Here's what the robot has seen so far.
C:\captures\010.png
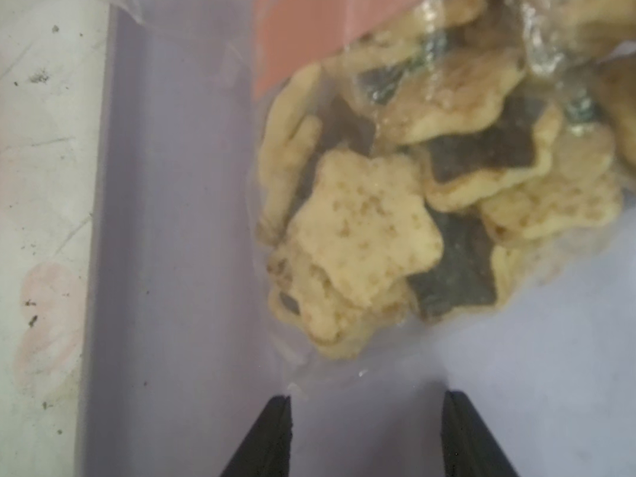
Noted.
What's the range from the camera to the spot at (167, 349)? around 129 mm
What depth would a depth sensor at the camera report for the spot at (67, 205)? around 144 mm
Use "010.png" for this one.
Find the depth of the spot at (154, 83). around 135 mm
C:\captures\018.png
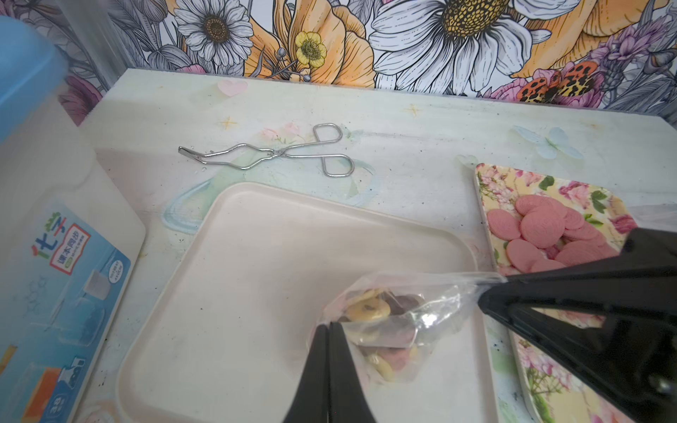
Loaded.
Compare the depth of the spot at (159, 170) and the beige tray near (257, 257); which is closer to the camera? the beige tray near (257, 257)
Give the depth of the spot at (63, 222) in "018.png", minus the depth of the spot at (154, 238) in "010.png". 28 mm
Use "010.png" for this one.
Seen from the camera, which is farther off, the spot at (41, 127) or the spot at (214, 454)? the spot at (41, 127)
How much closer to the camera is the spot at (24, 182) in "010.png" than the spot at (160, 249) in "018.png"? 106 mm
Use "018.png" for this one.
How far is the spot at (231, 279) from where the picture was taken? around 243 mm
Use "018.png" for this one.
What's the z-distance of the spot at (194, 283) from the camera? around 236 mm
